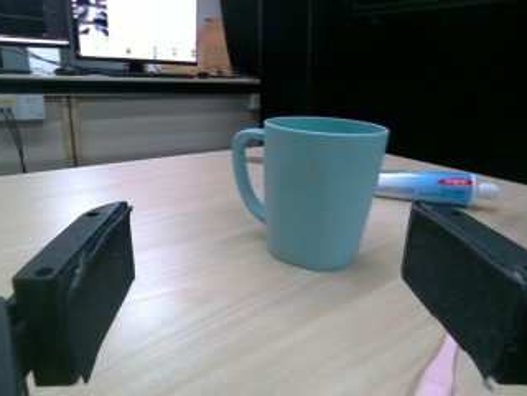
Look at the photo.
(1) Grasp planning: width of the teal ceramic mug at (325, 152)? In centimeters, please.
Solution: ~10.6 cm
